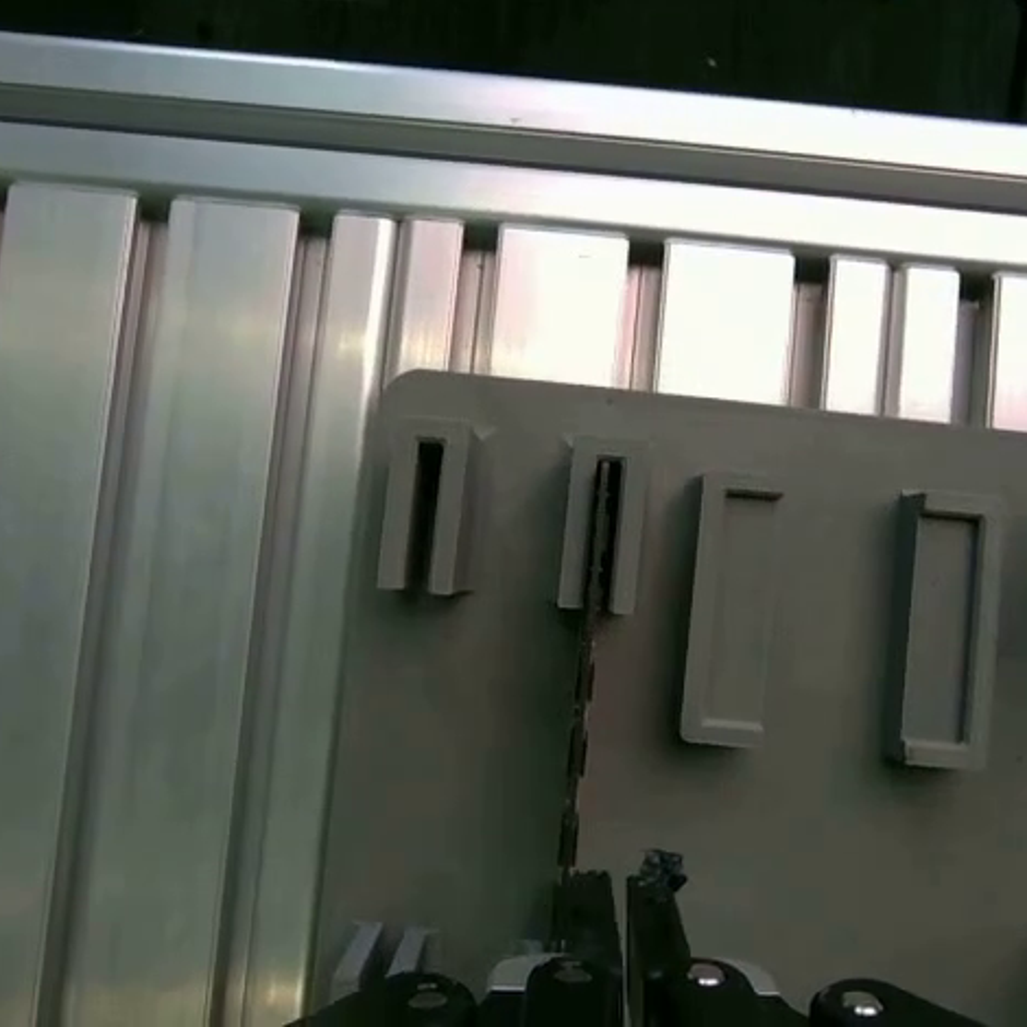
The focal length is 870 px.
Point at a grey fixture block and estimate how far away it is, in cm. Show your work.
Pixel: (945, 621)
Edge pixels: (935, 768), (953, 495)
Span in the image = sqrt((953 - 935)^2 + (768 - 495)^2) = 274 px
Real span ≈ 5.8 cm
Depth = focal length * real span / span in the image = 870 * 5.8 / 274 = 18.4 cm
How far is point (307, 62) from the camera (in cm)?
20.3
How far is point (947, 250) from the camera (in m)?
0.204
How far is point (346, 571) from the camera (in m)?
0.199
